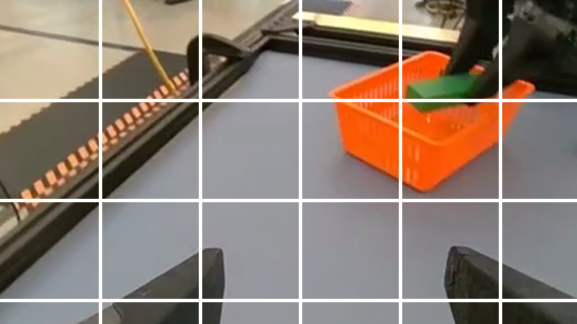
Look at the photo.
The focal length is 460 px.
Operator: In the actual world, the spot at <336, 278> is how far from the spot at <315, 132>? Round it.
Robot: 19 centimetres
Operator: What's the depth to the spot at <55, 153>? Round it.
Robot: 203 centimetres
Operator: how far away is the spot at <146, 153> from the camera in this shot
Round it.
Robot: 41 centimetres
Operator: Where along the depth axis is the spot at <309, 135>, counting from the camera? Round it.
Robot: 44 centimetres
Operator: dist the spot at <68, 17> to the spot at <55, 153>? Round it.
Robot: 199 centimetres
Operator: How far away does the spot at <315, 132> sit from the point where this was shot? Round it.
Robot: 45 centimetres
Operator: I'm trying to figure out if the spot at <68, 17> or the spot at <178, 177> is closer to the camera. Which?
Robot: the spot at <178, 177>
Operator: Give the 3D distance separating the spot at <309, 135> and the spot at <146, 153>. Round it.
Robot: 15 centimetres
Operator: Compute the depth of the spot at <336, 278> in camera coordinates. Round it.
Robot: 30 centimetres
